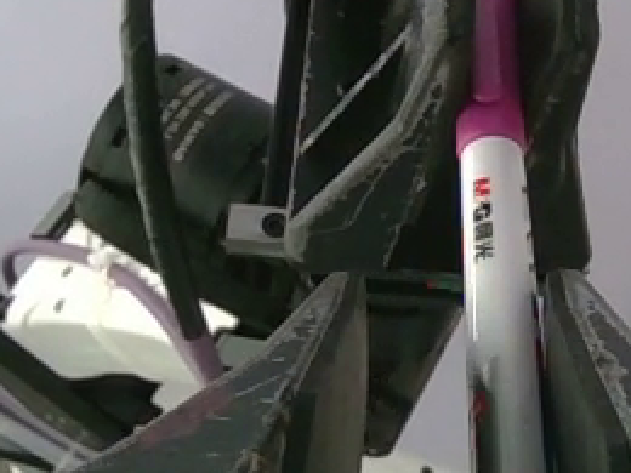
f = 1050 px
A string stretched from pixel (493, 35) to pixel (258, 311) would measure 20.6 cm.
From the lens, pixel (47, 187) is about 86.1 cm away.
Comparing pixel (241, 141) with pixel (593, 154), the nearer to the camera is pixel (241, 141).
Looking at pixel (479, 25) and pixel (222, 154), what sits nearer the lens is pixel (479, 25).
